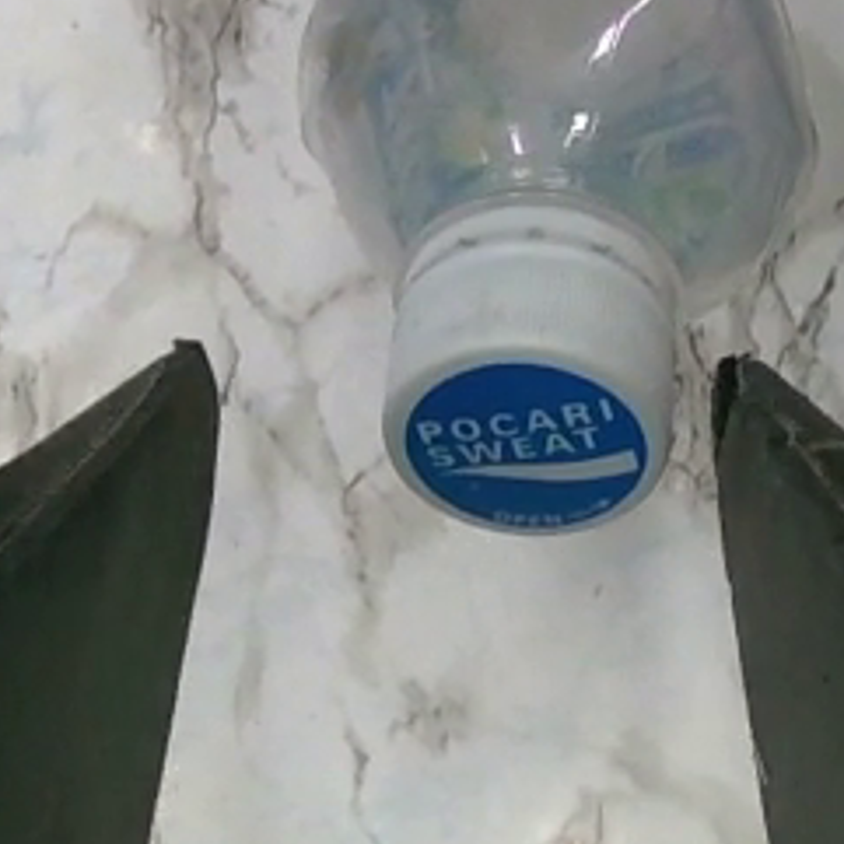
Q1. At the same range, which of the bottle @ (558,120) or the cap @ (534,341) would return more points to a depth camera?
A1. the bottle

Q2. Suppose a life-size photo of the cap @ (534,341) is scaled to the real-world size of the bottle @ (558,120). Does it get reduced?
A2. no

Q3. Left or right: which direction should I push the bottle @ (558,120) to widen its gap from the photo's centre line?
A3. right

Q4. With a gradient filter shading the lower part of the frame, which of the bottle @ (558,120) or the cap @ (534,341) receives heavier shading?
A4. the cap

